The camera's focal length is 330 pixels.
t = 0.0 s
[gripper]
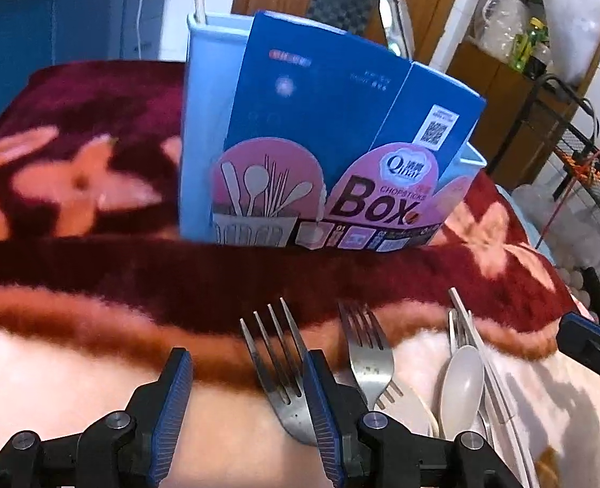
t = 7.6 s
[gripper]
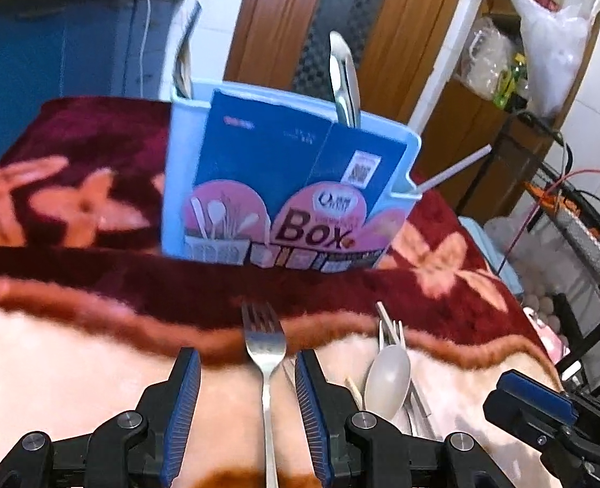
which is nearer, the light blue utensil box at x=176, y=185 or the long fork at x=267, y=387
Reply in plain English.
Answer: the long fork
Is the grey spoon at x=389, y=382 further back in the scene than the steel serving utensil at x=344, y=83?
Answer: No
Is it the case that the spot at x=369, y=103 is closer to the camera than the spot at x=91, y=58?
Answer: No
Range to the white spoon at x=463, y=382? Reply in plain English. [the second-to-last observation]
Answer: 14.7cm, roughly.
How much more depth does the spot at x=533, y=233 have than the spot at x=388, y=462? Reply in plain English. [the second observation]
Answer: 56.8cm farther.
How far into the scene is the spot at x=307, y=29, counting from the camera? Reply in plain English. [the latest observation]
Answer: It's roughly 119.5cm from the lens.
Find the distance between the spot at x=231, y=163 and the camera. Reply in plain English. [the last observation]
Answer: It's roughly 17.7cm from the lens.
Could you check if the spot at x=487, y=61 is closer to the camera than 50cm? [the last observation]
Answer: No
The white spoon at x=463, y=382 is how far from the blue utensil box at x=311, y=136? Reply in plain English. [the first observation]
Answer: It's about 14.2cm.
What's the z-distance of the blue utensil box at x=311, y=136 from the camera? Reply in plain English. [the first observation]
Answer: 13.5cm from the camera.
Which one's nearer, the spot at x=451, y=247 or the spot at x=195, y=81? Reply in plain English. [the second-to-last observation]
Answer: The closer one is the spot at x=195, y=81.
